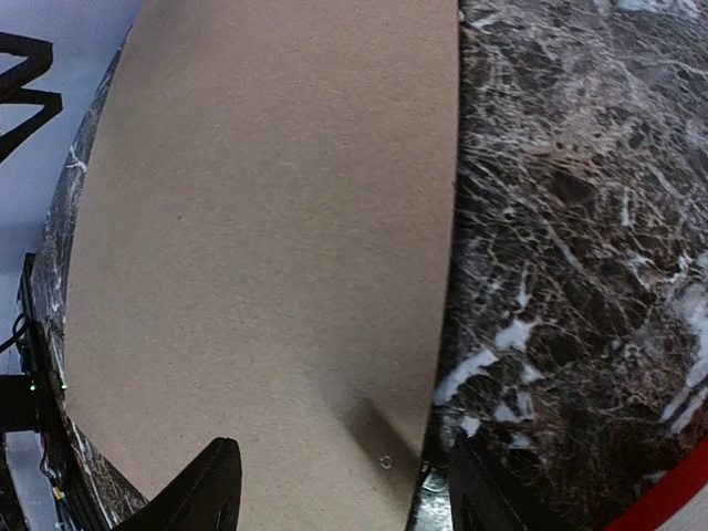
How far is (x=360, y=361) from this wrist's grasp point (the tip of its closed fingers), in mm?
32

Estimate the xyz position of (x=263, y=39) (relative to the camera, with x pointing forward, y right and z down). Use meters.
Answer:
(0.163, -0.040, -0.113)

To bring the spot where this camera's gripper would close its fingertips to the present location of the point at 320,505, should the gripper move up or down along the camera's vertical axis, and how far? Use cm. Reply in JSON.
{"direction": "down", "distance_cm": 3.3}

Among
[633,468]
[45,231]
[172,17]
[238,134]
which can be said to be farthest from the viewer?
[45,231]

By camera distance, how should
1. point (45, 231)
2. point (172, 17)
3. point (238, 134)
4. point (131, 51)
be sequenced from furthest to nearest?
point (45, 231) > point (131, 51) > point (172, 17) > point (238, 134)

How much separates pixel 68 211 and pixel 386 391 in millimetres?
351

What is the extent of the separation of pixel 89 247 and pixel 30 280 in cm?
25.1

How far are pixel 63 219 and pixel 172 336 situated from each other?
0.251m

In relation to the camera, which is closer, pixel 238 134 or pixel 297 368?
pixel 297 368

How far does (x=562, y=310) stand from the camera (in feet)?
0.296

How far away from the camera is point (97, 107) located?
297 millimetres

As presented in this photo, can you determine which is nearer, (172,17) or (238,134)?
(238,134)

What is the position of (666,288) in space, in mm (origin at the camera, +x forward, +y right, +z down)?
(75, 85, 6)

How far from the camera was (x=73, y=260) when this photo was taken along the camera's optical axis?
0.866 ft

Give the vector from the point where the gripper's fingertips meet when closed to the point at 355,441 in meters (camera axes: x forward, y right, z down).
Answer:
(0.020, 0.003, 0.005)

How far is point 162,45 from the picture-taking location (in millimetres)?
230

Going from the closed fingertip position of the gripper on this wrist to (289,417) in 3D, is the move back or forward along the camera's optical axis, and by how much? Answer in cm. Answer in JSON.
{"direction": "forward", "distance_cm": 3.5}

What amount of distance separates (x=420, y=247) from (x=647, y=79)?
91 mm

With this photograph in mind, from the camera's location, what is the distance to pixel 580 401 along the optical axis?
8.4 cm

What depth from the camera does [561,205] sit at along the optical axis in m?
0.093

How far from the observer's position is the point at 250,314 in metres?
0.144

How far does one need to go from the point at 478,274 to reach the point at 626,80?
0.078 m

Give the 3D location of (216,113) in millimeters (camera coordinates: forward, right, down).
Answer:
(174, -65, -77)

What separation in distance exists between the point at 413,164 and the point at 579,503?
11.5 cm

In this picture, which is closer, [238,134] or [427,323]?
[427,323]

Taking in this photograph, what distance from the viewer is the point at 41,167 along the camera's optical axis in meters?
0.340

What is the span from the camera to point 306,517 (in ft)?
0.392
